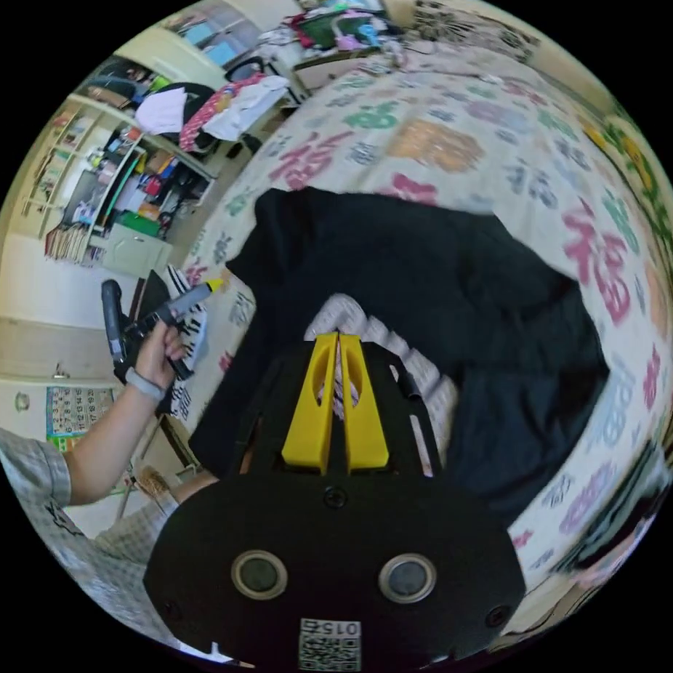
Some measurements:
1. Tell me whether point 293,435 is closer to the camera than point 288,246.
Yes
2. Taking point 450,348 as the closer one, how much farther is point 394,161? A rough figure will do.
0.05 m
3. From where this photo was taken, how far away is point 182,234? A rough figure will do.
1.63 m
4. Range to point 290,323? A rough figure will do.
0.36 m
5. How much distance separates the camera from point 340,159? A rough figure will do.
0.37 m
